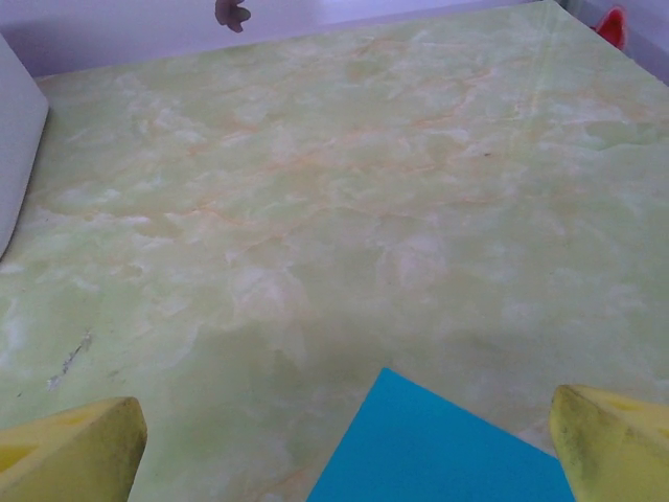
* **tool-frame up/down offset to the case seen at (16,157) (cm; use signs: + is up):** 2.0
* **sensor-to-case seen at (16,157) distance (cm):** 25.1
* **the sheet seen at (439,451) target offset from fingertips (cm; use signs: + is right and up and forward):** (3.4, -5.0, 2.9)
* **left or right from the fingertips to the case seen at (16,157):** left
